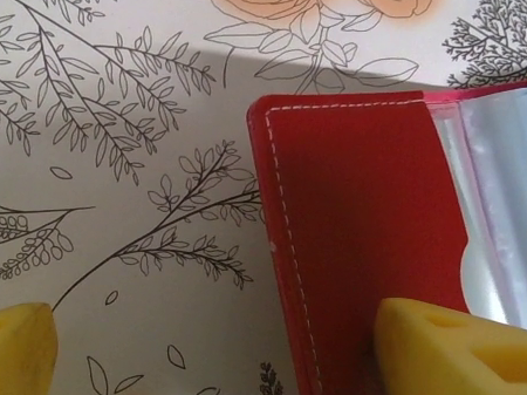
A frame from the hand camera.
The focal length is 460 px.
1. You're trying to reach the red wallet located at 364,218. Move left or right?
Right, as far as I can tell.
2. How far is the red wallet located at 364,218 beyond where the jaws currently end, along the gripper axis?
Roughly 22 mm ahead of the tips.
